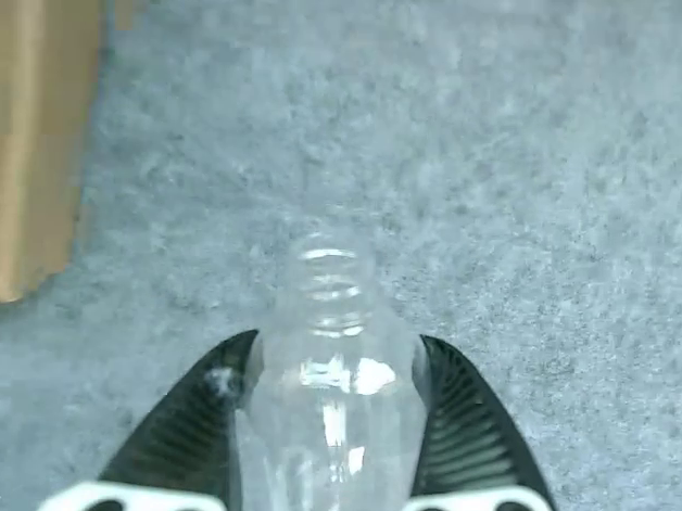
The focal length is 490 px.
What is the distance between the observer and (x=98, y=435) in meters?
0.199

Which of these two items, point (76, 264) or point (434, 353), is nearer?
point (434, 353)

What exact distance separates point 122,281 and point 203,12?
9.8 centimetres

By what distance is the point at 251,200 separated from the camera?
0.179m

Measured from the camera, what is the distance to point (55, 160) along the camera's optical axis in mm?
148

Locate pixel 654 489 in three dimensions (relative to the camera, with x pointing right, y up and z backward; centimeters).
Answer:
(14.7, -11.0, -22.5)

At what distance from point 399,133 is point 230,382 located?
0.110 meters

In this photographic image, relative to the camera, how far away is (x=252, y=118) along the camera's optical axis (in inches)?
6.75

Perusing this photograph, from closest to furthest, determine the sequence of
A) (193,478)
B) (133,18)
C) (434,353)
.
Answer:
(193,478), (434,353), (133,18)

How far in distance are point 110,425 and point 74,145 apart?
110 mm

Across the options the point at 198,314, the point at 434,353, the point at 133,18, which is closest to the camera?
the point at 434,353

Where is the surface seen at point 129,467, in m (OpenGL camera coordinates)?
(-0.033, -0.034, -0.079)

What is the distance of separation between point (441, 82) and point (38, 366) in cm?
18.3

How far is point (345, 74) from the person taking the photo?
0.170m

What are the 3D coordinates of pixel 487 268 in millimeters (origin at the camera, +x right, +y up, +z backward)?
(58, -5, -192)

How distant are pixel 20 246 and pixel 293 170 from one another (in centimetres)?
8.6

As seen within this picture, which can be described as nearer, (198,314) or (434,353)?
(434,353)

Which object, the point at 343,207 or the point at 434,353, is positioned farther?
the point at 343,207

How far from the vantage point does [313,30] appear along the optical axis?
0.165m

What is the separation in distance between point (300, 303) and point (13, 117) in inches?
4.02

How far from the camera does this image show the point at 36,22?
122 mm

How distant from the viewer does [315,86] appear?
0.170m

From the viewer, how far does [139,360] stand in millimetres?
192
